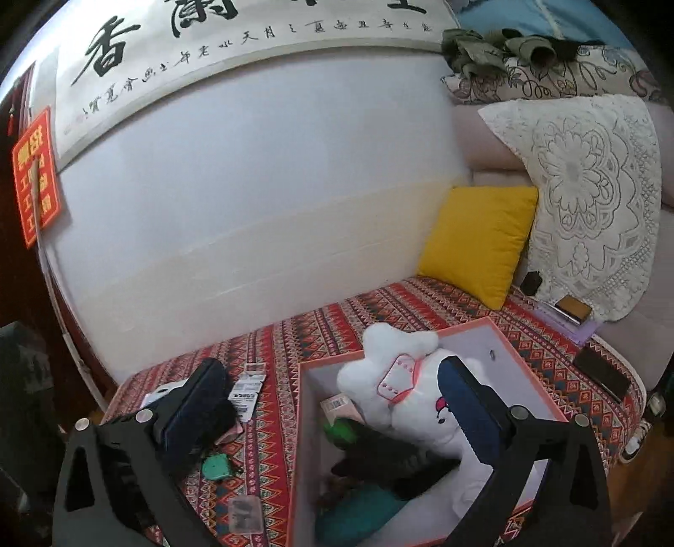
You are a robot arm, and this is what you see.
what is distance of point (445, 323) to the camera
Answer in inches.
24.5 in.
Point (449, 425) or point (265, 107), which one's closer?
Point (449, 425).
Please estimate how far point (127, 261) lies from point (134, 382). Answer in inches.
16.6 in.
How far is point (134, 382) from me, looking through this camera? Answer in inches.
26.1 in.
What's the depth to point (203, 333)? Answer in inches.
32.8 in.
